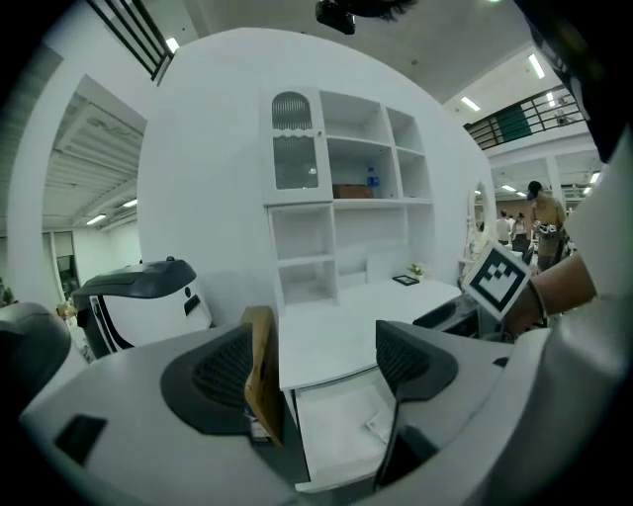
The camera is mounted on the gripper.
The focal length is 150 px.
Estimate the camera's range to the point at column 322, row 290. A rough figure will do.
Close to 0.94 meters.
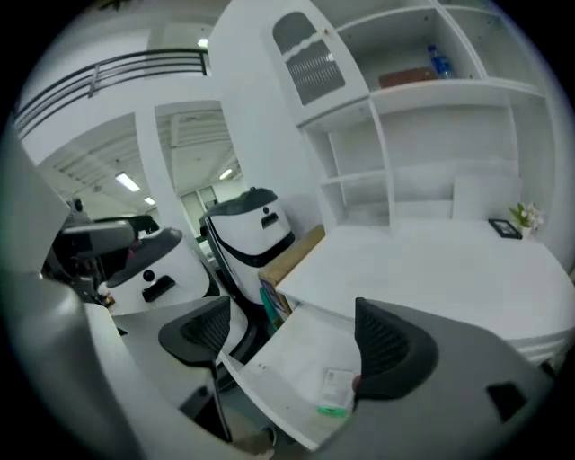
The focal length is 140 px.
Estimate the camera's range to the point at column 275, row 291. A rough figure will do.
Close to 0.66 meters.
